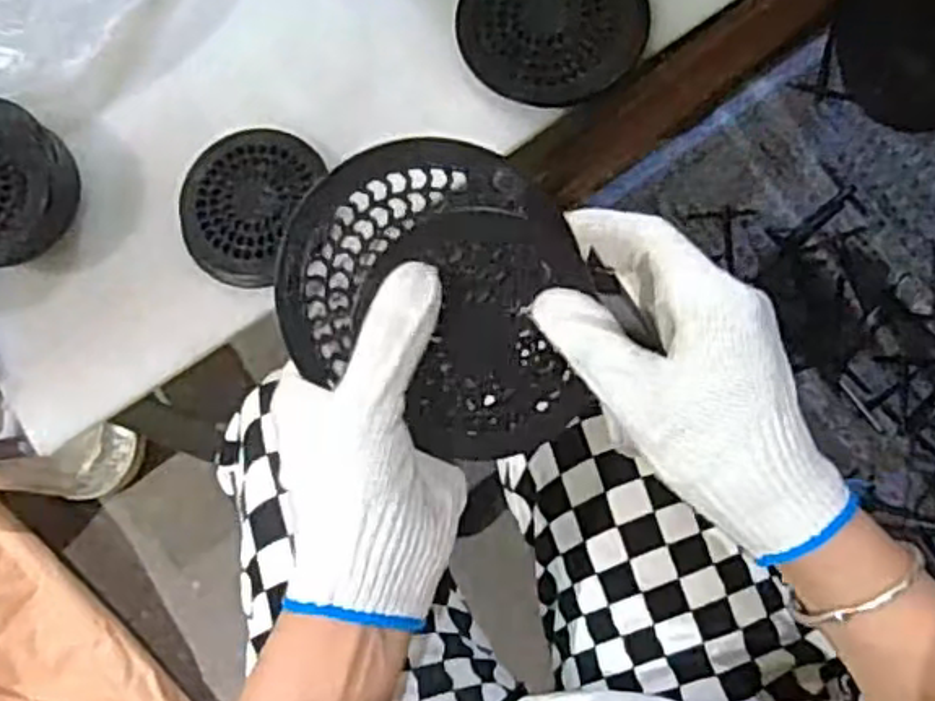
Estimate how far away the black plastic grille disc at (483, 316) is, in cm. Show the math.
Opposite edges: (442, 137), (444, 461)
True span ≈ 13.1 cm
Apparent span = √((444 − 442)² + (461 − 137)²) = 324 px
Focal length ≈ 930 px
Depth = focal length × true span ÷ apparent span = 930 × 13.1 ÷ 324 = 37.6 cm
